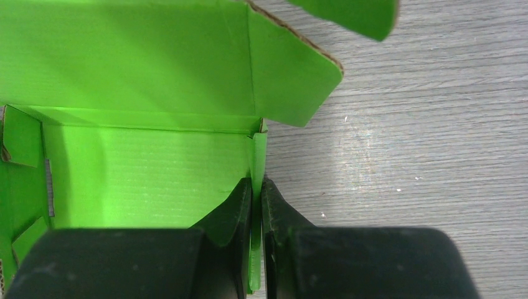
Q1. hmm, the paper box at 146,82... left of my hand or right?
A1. Left.

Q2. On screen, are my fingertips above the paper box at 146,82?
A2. No.

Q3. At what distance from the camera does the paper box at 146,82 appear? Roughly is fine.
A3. 11 centimeters.

